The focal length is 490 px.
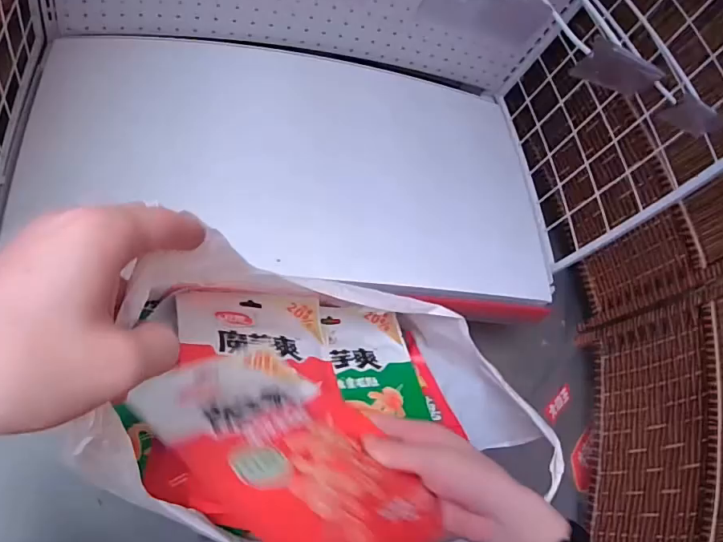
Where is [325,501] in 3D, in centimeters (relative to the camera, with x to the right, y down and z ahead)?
(-1.7, 13.5, 26.9)

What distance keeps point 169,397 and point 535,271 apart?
1.690 feet

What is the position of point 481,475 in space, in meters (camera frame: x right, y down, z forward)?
(0.091, 0.139, 0.321)

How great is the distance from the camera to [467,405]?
0.522 metres

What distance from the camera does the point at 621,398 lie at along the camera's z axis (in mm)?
748

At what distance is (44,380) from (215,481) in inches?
7.16

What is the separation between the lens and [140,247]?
0.166m

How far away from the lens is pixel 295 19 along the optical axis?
1.996 feet

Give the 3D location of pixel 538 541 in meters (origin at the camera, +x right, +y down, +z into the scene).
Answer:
(0.141, 0.185, 0.303)

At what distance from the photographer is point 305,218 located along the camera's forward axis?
0.556m

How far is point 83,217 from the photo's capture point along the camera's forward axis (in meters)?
0.143

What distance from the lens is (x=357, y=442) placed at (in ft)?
1.118

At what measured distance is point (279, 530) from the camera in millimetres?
239

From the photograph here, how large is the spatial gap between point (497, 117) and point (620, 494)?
0.645 meters

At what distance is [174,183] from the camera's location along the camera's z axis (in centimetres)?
50.8
